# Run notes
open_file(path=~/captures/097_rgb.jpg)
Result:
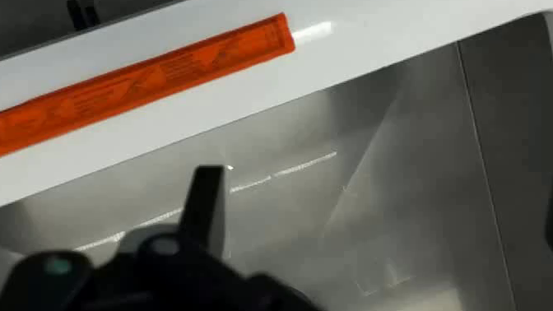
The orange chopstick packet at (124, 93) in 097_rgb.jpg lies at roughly 0.374 m from the camera.
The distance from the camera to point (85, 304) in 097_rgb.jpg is 0.104 m.
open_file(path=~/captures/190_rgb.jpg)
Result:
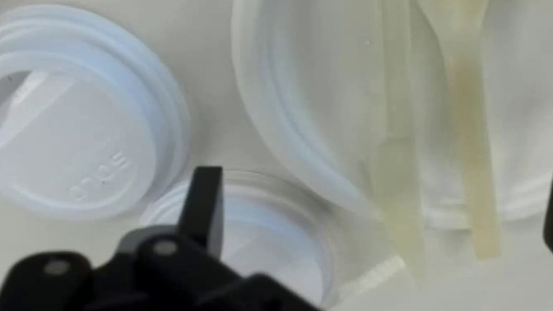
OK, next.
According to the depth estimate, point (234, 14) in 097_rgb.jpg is 0.384 m from the camera.
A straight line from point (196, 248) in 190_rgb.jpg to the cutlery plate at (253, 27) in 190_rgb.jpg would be 0.100 m long.
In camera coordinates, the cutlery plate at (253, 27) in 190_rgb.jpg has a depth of 0.197 m.
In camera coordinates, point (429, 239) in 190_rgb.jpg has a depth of 0.247 m.
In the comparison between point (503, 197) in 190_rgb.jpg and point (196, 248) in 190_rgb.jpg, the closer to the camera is point (196, 248) in 190_rgb.jpg.
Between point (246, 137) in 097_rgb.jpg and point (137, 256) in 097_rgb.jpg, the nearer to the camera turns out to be point (137, 256) in 097_rgb.jpg.
